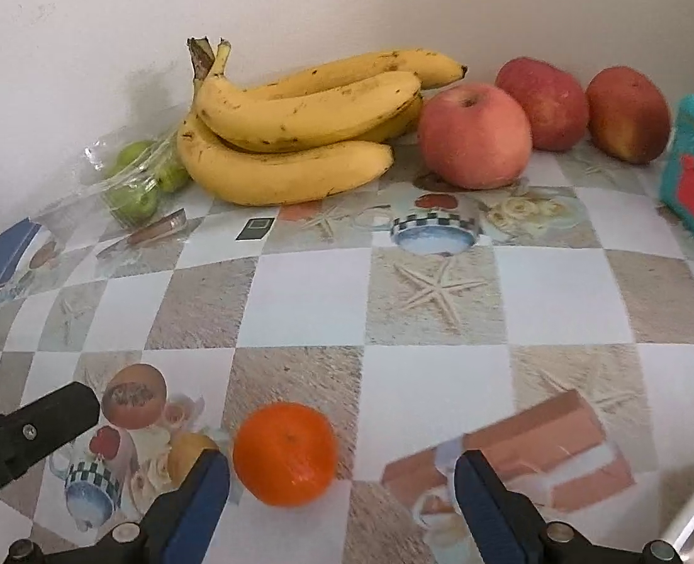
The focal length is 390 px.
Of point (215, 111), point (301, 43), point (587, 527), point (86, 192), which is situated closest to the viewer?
point (587, 527)

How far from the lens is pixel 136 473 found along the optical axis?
6.17 inches

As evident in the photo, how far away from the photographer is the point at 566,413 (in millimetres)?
134

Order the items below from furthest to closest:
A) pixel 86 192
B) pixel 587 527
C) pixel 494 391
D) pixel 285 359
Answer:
pixel 86 192
pixel 285 359
pixel 494 391
pixel 587 527

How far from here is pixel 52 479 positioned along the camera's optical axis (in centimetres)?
16.1

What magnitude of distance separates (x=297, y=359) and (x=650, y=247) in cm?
21.6

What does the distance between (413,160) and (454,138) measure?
66 mm

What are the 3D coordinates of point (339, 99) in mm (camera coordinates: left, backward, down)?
(4, -223, -116)

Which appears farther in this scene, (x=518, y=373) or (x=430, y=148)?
(x=430, y=148)

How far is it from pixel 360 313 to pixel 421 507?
0.312 ft

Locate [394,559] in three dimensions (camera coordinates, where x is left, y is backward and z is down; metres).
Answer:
(-0.019, -0.114, 0.100)

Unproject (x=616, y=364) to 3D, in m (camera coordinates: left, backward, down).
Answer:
(-0.123, -0.141, 0.031)

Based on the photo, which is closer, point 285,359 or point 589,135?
point 285,359

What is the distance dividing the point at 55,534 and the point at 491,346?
26.0 centimetres

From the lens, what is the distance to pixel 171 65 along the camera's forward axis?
32.2 centimetres

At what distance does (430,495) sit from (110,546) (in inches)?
4.47

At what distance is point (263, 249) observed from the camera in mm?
233

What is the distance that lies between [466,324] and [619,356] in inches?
3.03

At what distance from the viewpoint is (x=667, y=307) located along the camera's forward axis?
6.01 inches

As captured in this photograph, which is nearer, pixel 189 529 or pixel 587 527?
pixel 189 529

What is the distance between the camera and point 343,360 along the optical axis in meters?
0.173

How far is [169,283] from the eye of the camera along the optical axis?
23.7 cm

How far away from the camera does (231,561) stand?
12.3 centimetres
